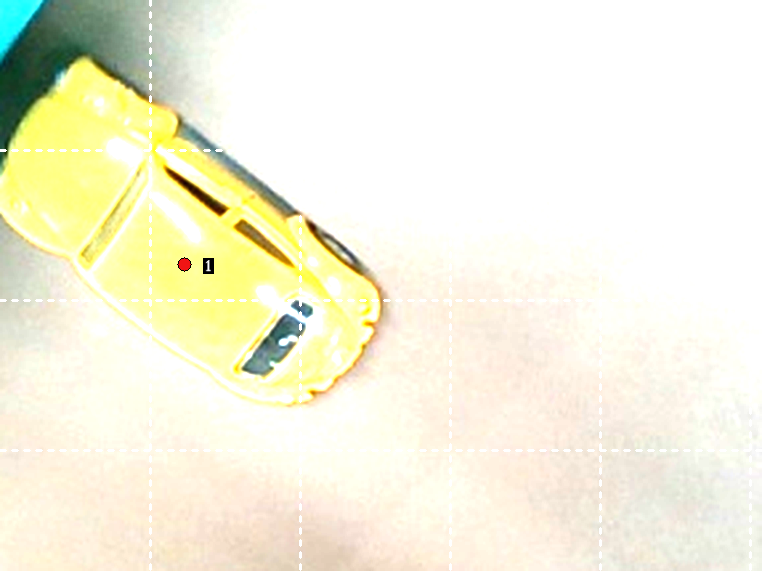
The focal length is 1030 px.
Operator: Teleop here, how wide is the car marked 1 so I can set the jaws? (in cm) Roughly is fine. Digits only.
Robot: 5
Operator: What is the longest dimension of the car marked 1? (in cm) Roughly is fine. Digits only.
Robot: 11
